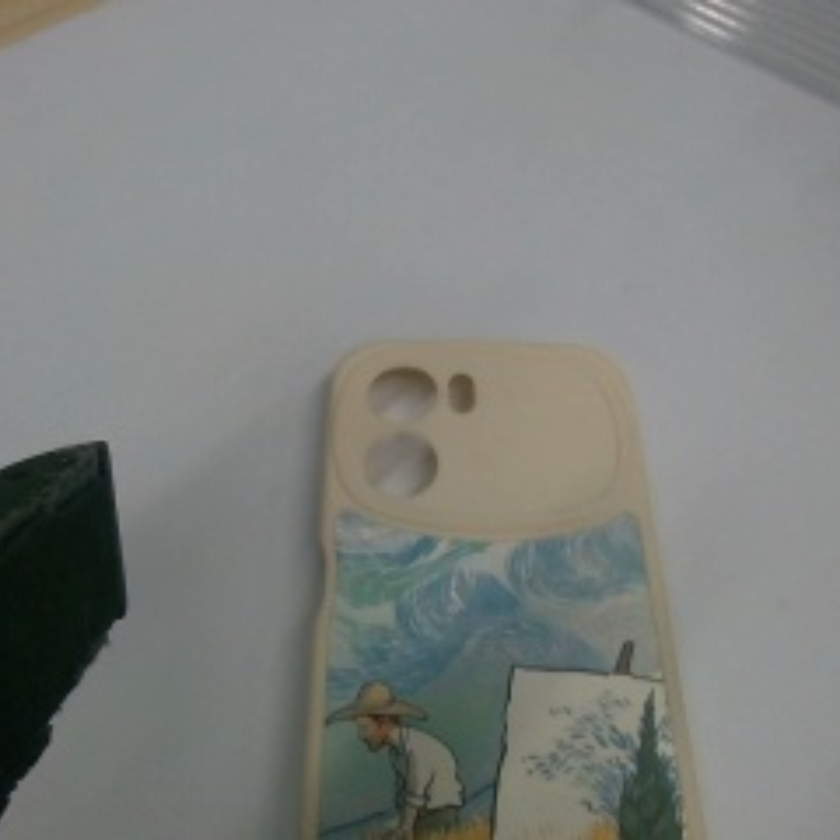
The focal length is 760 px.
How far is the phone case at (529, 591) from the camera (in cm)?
18.1
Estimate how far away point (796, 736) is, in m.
0.177
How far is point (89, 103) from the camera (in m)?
0.278
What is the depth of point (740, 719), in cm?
17.8
